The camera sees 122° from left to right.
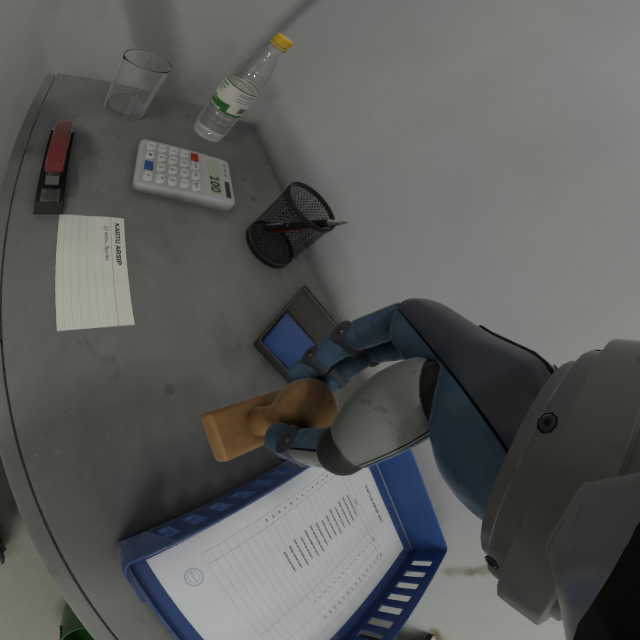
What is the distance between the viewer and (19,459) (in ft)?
0.402

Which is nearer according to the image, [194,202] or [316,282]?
[194,202]

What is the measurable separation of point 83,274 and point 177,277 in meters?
0.104

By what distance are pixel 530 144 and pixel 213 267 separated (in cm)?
42.4

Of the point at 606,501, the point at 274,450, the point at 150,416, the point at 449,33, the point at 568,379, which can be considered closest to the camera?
the point at 606,501

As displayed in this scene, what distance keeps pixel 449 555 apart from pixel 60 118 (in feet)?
2.924

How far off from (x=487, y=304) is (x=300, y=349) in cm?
24.0

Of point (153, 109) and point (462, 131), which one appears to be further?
point (153, 109)

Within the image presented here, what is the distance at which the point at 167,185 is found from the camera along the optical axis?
0.312 metres

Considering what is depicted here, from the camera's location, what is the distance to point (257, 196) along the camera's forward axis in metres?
0.460

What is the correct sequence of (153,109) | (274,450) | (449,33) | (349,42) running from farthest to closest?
(349,42) → (153,109) → (449,33) → (274,450)

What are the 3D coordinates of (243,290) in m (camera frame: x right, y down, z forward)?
(-0.094, -0.036, 0.358)

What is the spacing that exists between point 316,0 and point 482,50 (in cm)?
45.2

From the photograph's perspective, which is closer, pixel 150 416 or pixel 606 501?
pixel 606 501

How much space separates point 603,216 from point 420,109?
287mm

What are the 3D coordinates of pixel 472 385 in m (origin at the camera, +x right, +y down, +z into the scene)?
(0.035, 0.015, 0.062)

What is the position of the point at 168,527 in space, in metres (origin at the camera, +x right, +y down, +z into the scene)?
(-0.116, 0.159, 0.171)

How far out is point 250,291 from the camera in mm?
366

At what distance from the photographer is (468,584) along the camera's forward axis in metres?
0.343

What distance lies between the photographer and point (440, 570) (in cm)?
37.9

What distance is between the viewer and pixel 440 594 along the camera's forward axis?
37.6 centimetres

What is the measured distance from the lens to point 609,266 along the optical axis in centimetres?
22.5

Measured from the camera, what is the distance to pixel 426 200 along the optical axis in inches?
14.29
